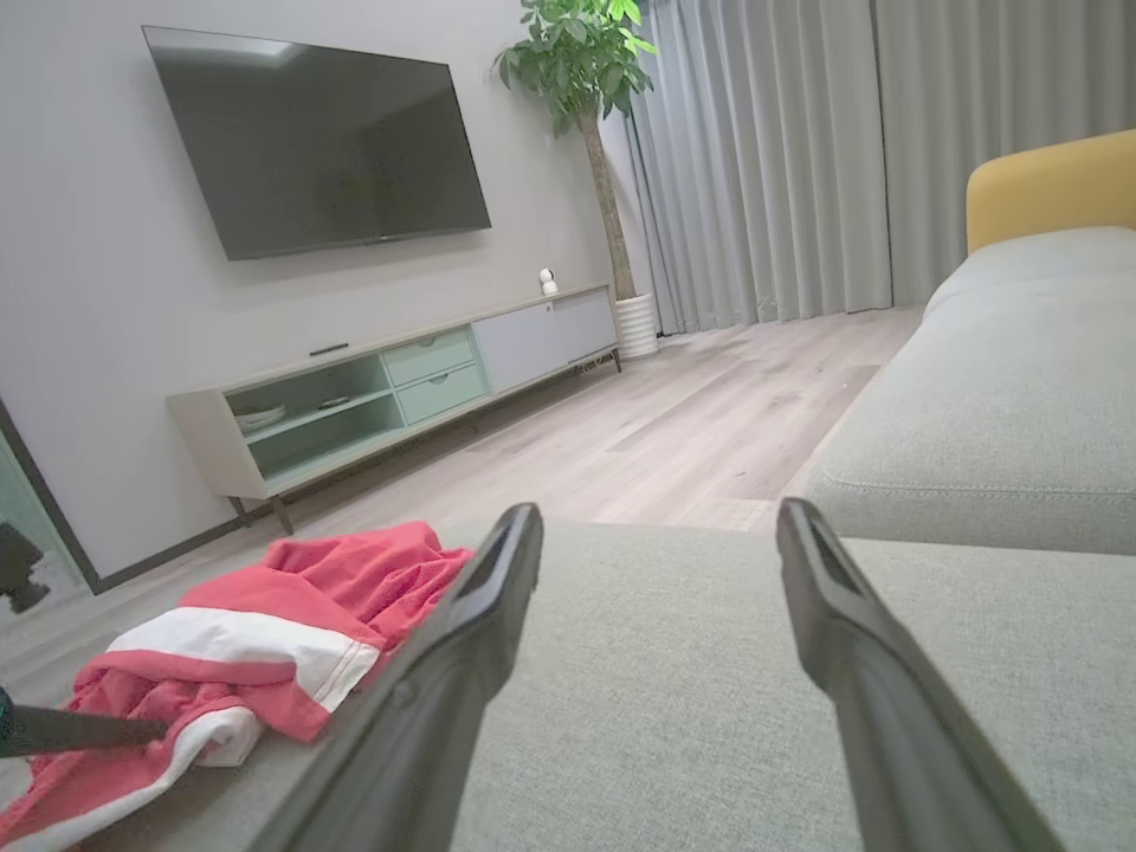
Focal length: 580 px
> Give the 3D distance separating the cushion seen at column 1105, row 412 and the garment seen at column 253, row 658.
It comes to 28.9 in.
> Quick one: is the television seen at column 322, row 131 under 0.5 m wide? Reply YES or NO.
NO.
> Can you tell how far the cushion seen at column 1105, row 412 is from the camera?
The camera is 22.0 in from the cushion seen at column 1105, row 412.
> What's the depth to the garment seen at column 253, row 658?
Looks like 13.5 in.
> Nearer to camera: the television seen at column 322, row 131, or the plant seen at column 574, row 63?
The closer one is the television.
